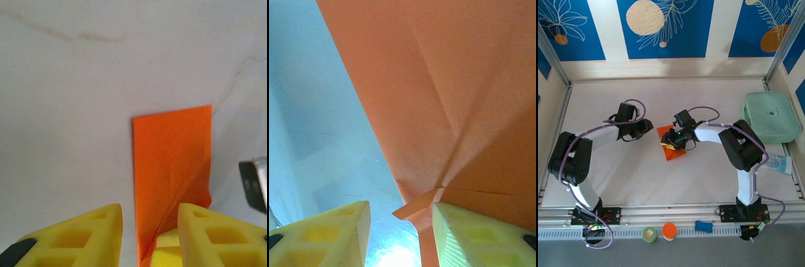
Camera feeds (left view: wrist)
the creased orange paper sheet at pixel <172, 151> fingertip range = 9.5 centimetres.
